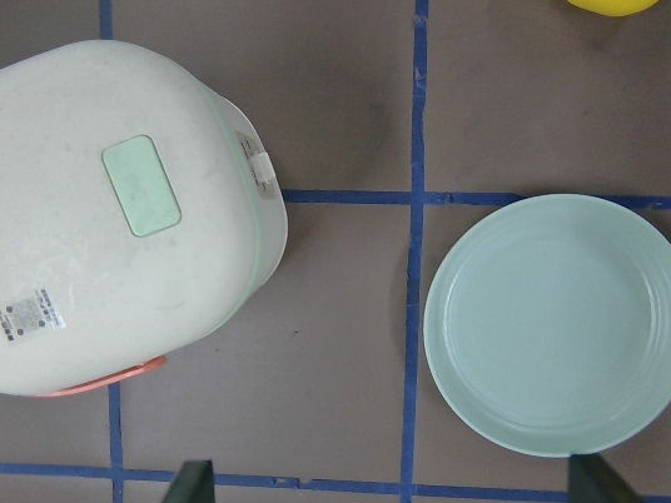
<question>camera to pixel (x=413, y=406) distance pls
No need to be exact.</question>
<answer>0.48m</answer>
<question>does pixel (x=199, y=24) sit further than 0.59m away from the lens
Write 1 for yes and 0 for no.</question>
<answer>0</answer>
<question>Give the depth of pixel (x=294, y=267) relative to the camera. No need to be exact.</question>
<answer>0.47m</answer>
<question>Find the real distance, not the image one, between pixel (x=294, y=267) and pixel (x=234, y=396). No need to be exact.</question>
<answer>0.12m</answer>
<question>Depth of pixel (x=387, y=441) from the viewer? No need to be exact.</question>
<answer>0.48m</answer>
